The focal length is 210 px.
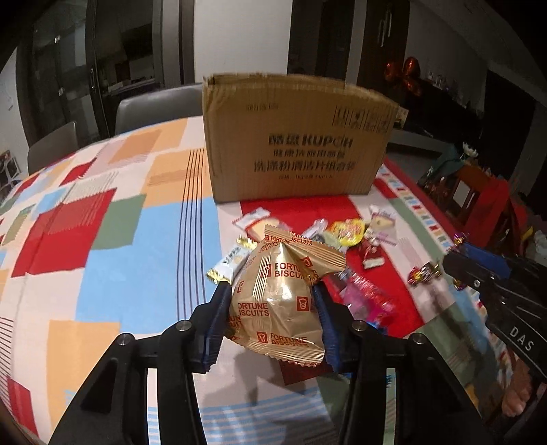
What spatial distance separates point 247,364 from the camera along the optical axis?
144mm

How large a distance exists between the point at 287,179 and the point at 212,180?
0.302ft

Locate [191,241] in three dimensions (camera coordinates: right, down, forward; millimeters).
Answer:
(-90, 9, 226)

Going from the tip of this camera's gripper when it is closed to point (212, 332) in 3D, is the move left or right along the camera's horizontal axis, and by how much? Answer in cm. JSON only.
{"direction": "left", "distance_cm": 2.3}

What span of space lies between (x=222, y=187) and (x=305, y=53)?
3.82m

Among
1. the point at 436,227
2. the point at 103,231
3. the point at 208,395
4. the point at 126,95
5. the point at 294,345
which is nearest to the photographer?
the point at 294,345

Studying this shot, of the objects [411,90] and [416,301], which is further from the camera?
[411,90]

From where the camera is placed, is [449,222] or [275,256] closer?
[275,256]

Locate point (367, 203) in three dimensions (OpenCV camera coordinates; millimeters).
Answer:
(145, -43, 291)

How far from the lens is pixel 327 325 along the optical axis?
0.270 feet

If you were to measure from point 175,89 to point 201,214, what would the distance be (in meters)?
0.59

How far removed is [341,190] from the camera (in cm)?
28.7

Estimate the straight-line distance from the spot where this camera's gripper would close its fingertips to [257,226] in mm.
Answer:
113

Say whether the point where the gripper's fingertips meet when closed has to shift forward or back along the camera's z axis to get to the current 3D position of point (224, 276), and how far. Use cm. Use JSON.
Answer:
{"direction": "forward", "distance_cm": 6.2}

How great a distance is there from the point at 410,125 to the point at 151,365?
10.377 feet

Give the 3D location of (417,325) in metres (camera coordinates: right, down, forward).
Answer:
(0.153, 0.096, 0.163)

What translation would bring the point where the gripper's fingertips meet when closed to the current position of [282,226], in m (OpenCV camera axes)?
(0.013, -0.042, 0.104)

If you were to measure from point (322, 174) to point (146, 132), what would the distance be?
53.4cm

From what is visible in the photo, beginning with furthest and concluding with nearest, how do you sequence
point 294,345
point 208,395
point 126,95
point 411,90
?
point 126,95, point 411,90, point 208,395, point 294,345

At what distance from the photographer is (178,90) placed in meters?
0.54

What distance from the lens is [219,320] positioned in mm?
86

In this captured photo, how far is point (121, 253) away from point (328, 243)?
24.0 centimetres

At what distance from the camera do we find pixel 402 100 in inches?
73.75

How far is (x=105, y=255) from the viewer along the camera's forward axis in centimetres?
20.1

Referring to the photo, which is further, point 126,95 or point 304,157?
point 126,95

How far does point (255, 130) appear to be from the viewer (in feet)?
0.65

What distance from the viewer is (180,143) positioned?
0.41 m
